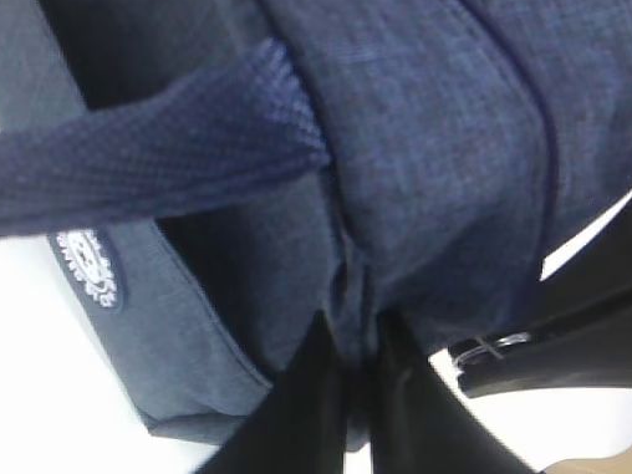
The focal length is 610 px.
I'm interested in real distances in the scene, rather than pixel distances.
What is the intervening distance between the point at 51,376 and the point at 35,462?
0.089ft

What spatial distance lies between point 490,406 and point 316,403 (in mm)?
223

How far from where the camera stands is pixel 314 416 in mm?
83

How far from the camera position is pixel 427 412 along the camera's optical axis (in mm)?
83

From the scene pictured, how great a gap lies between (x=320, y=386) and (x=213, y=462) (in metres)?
0.021

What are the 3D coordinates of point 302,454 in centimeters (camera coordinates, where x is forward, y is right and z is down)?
(7.4, -0.1, 2.5)

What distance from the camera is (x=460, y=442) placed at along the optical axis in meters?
0.076

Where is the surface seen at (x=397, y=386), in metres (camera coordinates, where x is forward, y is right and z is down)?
(0.090, 0.012, 0.021)

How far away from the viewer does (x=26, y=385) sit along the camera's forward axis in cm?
21.6

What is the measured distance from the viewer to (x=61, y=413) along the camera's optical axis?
218mm

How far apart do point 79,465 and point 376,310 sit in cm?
15.6

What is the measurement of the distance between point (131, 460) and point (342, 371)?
154 mm

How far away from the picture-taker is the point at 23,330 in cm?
21.7

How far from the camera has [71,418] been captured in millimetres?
219

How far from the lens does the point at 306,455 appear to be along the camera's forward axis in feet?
0.243

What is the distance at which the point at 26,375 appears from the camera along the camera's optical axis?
0.216 metres

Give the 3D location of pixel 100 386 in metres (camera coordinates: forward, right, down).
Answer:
(0.223, -0.075, 0.052)
